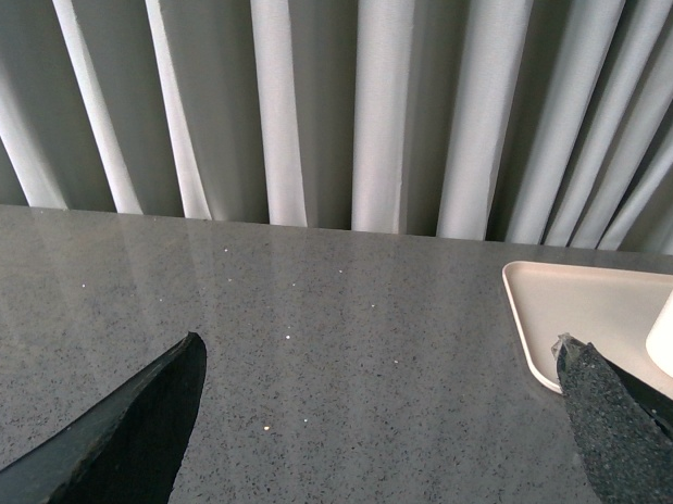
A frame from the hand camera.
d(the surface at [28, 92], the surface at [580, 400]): 78.0 cm.
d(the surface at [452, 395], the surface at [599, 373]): 33.2 cm.
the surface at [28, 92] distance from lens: 62.9 cm.
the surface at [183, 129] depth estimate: 59.7 cm.
